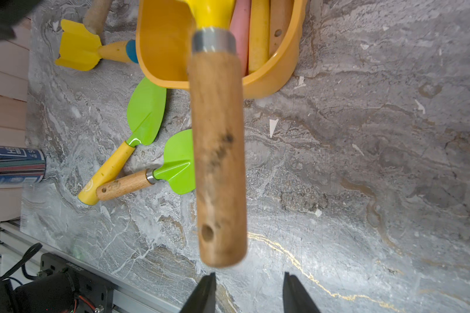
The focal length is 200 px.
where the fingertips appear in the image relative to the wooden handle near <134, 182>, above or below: Below.
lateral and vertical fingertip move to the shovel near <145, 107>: Left 149 mm and up 41 mm.
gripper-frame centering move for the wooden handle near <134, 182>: Left 156 mm and down 38 mm.
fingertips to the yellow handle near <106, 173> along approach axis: 185 mm.
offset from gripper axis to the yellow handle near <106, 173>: Left 206 mm and down 37 mm.
